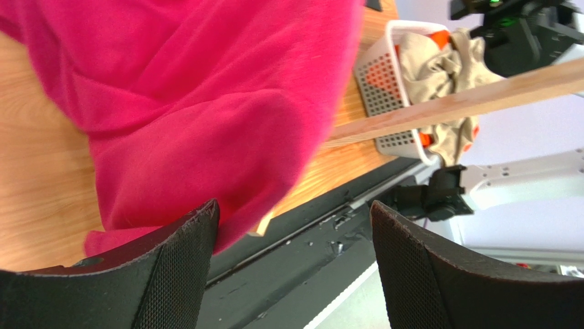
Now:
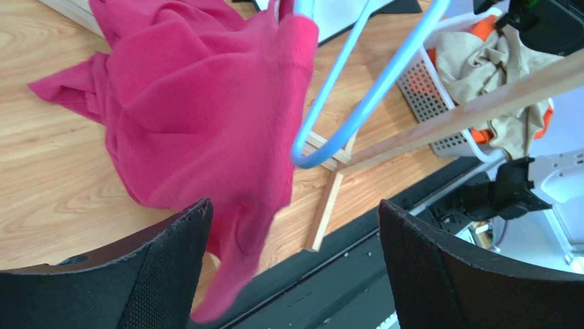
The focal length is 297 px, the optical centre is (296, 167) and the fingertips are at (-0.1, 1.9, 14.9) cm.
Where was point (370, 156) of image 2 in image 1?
[336, 137]
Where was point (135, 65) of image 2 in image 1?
out of view
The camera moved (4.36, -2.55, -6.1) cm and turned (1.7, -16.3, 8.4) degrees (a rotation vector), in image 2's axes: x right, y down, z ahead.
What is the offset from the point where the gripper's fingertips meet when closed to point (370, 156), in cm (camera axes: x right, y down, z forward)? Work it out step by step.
In image 1: (336, 137)
Lens distortion: small
Without the rotation = (336, 137) rotated by (-1.7, 16.3, -8.4) degrees = (423, 131)
Parallax in x = 423 - 370 = 53 px
Pixels from centre = 423 - 296 = 127 px
Depth = (focal length · move right - pixels from centre · move ahead) / parallax = (297 · 4.36 - 127 · (-6.1)) / 53 = (1294.92 - (-774.7)) / 53 = 2069.62 / 53 = 39.0 cm
Right of the camera = (x - centre x) · depth / focal length = (370 - 296) · 39.0 / 297 = 9.7 cm
Down from the camera = (y - centre y) · depth / focal length = (156 - 167) · 39.0 / 297 = -1.4 cm
From the fingertips = (right, down, depth) - fingertips = (9.7, -1.4, 39.0) - (-0.1, 1.9, 14.9) = (9.8, -3.3, 24.1) cm
Would the fingertips close on that exact spot? no
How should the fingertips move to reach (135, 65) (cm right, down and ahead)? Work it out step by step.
In image 1: out of view, so can't triangulate
Depth by eye ≈ 31.0 cm
Right of the camera ≈ -16.9 cm
Down from the camera ≈ -10.8 cm
From the fingertips = (right, down, depth) - fingertips = (-16.9, -10.8, 31.0) - (-0.1, 1.9, 14.9) = (-16.8, -12.7, 16.1) cm
Would the fingertips close on that exact spot? no
